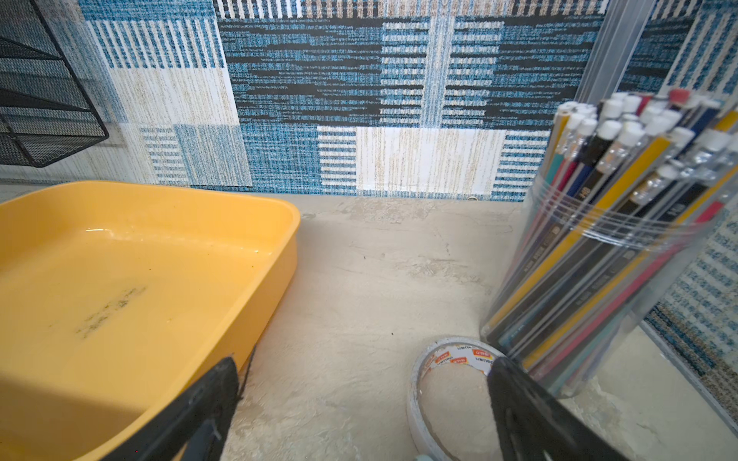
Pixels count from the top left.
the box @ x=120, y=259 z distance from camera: 32.7 centimeters
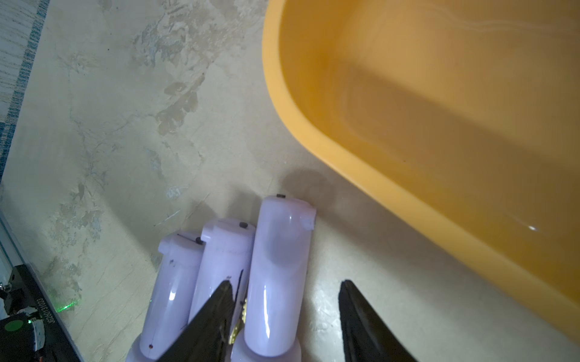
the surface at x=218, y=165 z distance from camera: 18.3 centimeters
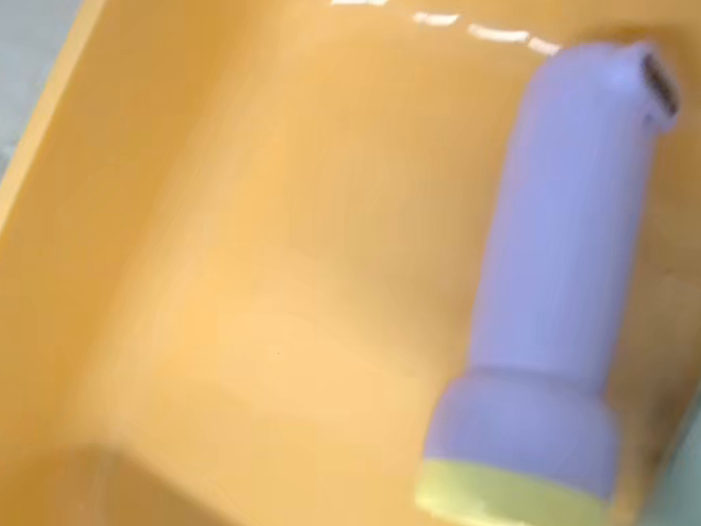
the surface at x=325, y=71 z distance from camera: 25.6 centimeters
